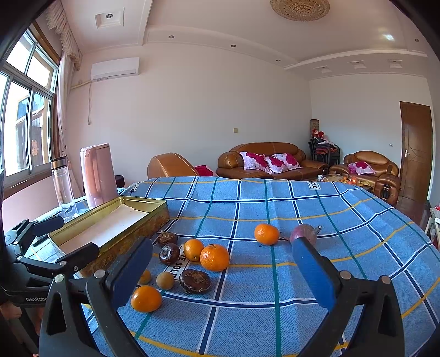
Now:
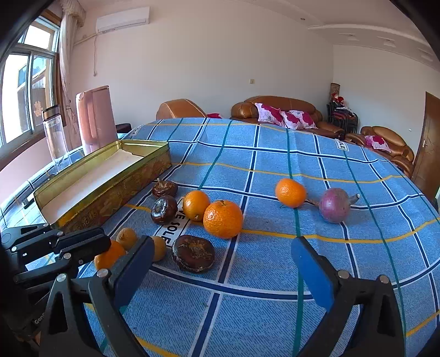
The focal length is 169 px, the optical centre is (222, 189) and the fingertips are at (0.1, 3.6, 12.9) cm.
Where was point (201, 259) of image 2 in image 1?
[201, 284]
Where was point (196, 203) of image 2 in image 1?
[193, 248]
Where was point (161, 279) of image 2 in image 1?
[173, 301]
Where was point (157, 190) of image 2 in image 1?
[162, 239]
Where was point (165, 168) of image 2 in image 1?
[165, 222]
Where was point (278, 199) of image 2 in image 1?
[257, 240]
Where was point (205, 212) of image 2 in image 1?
[201, 253]
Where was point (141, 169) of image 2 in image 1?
[146, 223]
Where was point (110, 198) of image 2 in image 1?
[124, 245]
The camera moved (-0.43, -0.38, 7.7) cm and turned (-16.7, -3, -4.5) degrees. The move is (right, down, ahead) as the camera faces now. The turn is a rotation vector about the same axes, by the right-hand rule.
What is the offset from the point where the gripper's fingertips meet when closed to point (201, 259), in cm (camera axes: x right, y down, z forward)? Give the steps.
Same point in image 1: (201, 284)
Lens distortion: too large to triangulate
Depth by eye: about 14.1 cm
Right of the camera: about -1.8 cm
Down from the camera: about 6.3 cm
From the fingertips = (right, down, depth) - fingertips = (-1.8, 6.3, 14.1) - (0.1, 3.6, 12.9) = (-1.9, 2.7, 1.2) cm
Between the fingers? no
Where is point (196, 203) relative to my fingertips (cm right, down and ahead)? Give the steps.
Same point in image 1: (193, 248)
Lens distortion: small
Without the rotation = (193, 248) rotated by (16.7, 3, 4.5) degrees = (201, 194)
Parallax in y = 194 - 203 = -9 px, too small to triangulate
Depth by eye: about 20.3 cm
Right of the camera = (x - centre x) * depth / focal length = (196 - 222) * 20.3 / 169 = -3.1 cm
Down from the camera = (y - centre y) * depth / focal length = (203 - 189) * 20.3 / 169 = 1.7 cm
From the fingertips = (right, down, depth) - fingertips = (-3.1, 1.7, 20.3) - (0.1, 3.6, 12.9) = (-3.2, -1.9, 7.4) cm
Between the fingers? no
